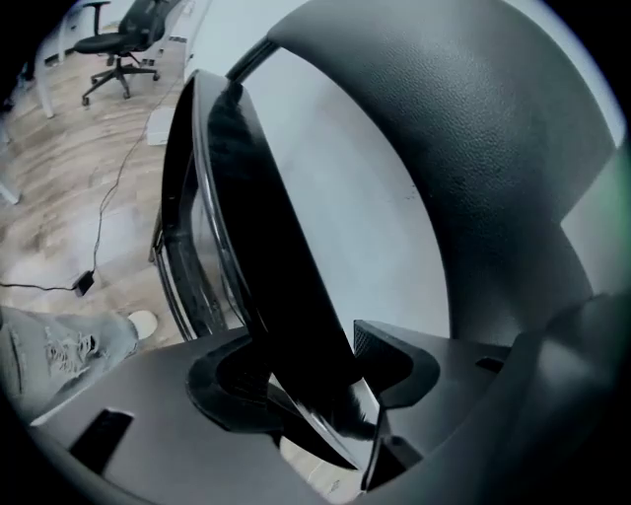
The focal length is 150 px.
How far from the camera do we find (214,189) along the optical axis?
0.076 m

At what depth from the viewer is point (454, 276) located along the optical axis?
0.451ft

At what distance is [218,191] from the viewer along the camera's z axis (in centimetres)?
7.7

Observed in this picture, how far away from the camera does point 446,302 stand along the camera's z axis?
143 mm

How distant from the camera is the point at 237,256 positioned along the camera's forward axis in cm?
7.7
